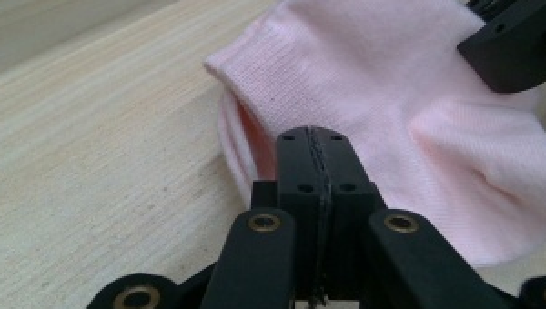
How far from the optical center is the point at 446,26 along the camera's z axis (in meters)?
0.102

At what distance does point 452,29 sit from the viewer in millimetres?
103

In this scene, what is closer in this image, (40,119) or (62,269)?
(62,269)

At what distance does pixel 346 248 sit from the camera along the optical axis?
6.7 cm

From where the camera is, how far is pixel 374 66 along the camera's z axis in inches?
4.06

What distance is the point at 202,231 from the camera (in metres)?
0.114

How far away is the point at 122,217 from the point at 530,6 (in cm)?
12.5

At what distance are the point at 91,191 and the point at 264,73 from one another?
2.48 inches

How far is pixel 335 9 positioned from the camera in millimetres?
97

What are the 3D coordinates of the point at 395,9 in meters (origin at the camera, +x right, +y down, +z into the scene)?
(0.031, -0.037, 0.099)

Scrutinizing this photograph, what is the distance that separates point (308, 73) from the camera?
0.324 feet

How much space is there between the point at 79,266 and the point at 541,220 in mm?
114

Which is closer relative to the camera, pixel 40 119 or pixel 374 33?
pixel 374 33

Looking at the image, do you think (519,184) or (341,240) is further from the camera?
(519,184)

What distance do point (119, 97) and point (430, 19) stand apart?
102mm

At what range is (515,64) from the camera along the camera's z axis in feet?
0.345

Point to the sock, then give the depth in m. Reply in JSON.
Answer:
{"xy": [381, 77], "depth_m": 0.104}

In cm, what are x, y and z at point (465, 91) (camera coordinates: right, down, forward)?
(5.2, -1.7, 10.6)
